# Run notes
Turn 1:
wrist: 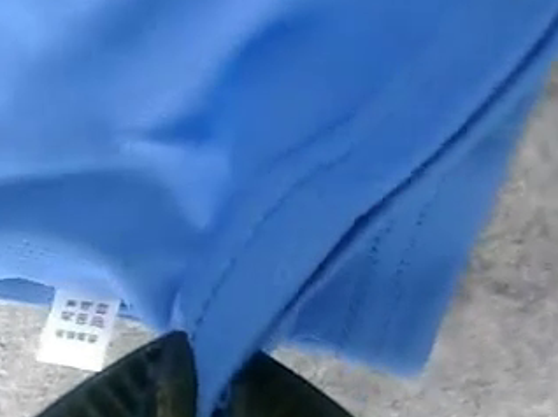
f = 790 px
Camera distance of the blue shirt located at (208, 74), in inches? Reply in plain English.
Measured from the camera, the blue shirt located at (208, 74) is 5.6 in away.

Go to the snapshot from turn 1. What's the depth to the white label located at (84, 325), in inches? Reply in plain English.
The camera is separated from the white label located at (84, 325) by 7.4 in.

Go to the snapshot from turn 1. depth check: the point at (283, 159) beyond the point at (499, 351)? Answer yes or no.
no

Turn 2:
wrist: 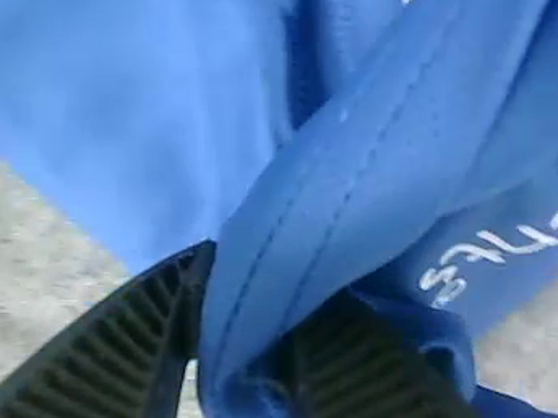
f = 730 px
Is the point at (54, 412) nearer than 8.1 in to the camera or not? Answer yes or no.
yes

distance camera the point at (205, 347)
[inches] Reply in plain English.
The camera is separated from the point at (205, 347) by 4.5 in.

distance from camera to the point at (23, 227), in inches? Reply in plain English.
From where the picture was taken, the point at (23, 227) is about 8.0 in away.

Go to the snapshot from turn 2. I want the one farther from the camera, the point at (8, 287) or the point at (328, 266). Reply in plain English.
As for the point at (8, 287) and the point at (328, 266), the farther away is the point at (8, 287).

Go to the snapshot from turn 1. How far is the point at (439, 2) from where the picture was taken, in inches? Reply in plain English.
The point at (439, 2) sits 5.2 in from the camera.

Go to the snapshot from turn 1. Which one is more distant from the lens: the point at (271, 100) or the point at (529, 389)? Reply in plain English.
Comparing the point at (271, 100) with the point at (529, 389), the object at greater depth is the point at (529, 389).

